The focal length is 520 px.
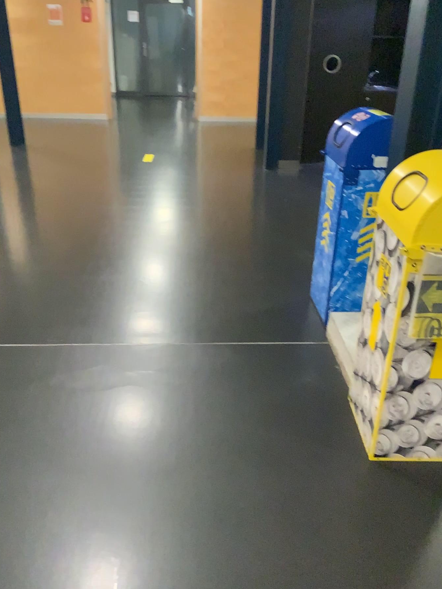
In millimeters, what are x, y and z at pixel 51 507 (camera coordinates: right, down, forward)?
(-557, 703, 1738)

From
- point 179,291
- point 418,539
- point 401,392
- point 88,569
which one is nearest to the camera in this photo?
point 88,569

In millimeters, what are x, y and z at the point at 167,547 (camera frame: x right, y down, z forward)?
(-163, 771, 1613)

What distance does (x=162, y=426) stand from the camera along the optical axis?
2.10 meters

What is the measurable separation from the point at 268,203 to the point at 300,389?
2.87 meters

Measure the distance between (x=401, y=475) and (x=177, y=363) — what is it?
1098mm

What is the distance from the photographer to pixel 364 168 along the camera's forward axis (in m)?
2.47

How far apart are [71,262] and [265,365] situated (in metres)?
1.70

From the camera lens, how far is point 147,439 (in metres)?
2.03

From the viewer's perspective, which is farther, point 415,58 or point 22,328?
point 22,328

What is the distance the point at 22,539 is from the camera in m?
1.63

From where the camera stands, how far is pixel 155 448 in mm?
1989

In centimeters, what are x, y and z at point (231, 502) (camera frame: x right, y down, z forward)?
(4, 70, 178)

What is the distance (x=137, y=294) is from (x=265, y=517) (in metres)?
1.71

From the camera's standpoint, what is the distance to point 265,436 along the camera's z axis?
2.06 meters

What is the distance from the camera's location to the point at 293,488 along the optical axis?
1833 mm

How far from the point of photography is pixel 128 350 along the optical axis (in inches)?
102

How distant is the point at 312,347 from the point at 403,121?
1.15 meters

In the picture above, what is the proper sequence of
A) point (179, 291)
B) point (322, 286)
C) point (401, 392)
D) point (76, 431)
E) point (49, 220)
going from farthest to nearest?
point (49, 220), point (179, 291), point (322, 286), point (76, 431), point (401, 392)

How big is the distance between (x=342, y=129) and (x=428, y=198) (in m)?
1.02

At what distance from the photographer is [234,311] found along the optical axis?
2959 mm

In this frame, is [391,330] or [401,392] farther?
[401,392]
